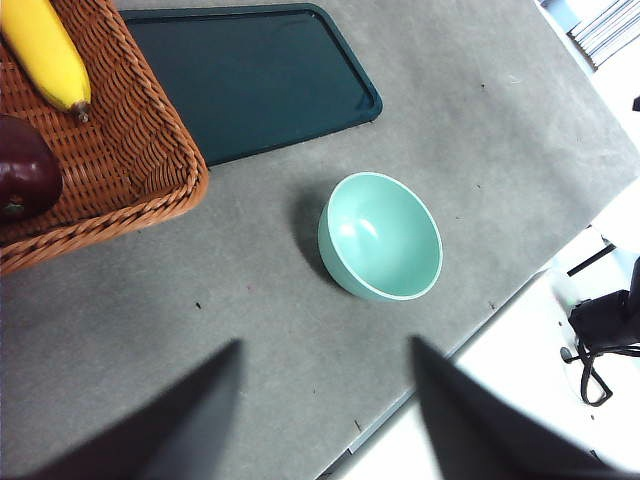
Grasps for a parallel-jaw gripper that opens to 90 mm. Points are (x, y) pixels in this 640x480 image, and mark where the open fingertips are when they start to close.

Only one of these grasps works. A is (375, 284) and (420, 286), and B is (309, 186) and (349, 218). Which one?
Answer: B

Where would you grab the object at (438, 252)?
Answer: [[302, 190], [346, 223]]

